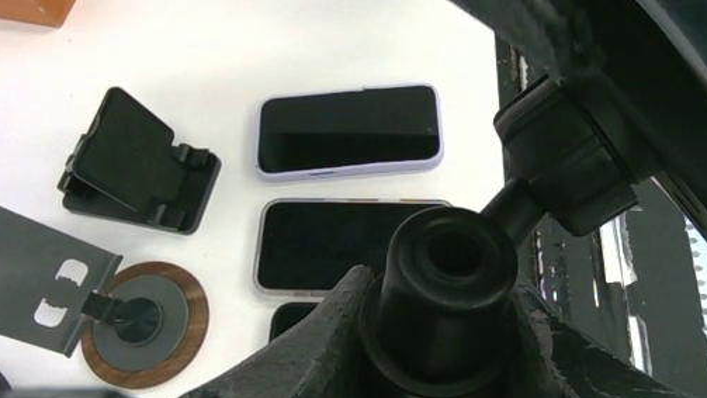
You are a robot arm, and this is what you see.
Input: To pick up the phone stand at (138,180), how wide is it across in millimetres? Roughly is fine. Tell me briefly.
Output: Looks like 105 mm.
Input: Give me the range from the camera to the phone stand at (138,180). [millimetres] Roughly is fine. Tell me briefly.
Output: The phone stand at (138,180) sits about 436 mm away.
